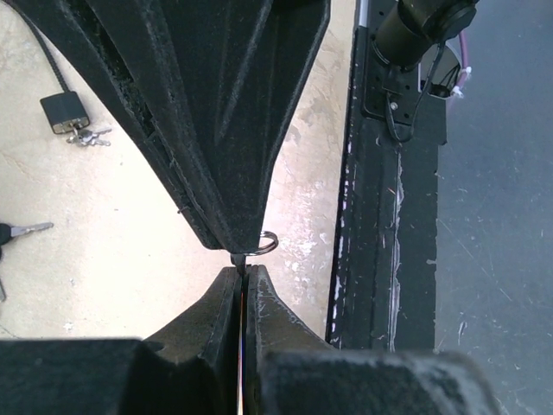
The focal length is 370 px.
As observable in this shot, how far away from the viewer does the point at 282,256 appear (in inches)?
14.65

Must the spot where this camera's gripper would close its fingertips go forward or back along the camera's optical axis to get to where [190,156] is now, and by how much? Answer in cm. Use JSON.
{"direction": "back", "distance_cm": 5.8}

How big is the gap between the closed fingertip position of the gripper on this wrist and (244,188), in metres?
0.052

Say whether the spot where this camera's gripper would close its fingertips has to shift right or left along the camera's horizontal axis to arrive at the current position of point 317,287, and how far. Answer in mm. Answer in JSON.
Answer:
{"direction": "right", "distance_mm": 53}

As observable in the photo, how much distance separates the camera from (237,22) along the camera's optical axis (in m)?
0.091

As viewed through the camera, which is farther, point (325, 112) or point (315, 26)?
point (325, 112)

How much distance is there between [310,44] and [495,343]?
1.366 feet

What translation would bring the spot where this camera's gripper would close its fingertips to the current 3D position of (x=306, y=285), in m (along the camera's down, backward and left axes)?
(0.051, -0.223, -0.041)

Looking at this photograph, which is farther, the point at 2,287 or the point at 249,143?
the point at 2,287

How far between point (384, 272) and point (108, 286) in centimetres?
26.9

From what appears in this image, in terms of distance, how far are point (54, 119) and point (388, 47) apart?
0.365 metres

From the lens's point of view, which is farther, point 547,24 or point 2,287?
point 547,24

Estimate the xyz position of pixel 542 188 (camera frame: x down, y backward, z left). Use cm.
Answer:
(-2.3, -47.6, -33.6)

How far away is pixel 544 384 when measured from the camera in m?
0.401

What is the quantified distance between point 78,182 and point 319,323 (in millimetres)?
266

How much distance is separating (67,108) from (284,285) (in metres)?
0.264

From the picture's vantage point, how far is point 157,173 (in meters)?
0.102

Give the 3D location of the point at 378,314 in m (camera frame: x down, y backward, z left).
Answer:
(0.107, -0.374, -0.102)

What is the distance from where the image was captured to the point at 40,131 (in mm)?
343

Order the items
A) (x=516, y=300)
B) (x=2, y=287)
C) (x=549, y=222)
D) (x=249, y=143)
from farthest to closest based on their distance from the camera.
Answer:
(x=549, y=222), (x=516, y=300), (x=2, y=287), (x=249, y=143)

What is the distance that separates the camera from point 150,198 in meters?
0.353

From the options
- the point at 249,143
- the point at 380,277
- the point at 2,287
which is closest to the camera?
the point at 249,143

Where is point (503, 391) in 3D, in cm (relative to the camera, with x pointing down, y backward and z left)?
(19.1, -38.7, -23.5)

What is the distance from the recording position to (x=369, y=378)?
0.103ft

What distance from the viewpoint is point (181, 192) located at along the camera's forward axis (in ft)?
0.333

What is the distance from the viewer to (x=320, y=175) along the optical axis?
1.342 feet

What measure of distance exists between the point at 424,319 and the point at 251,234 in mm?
334
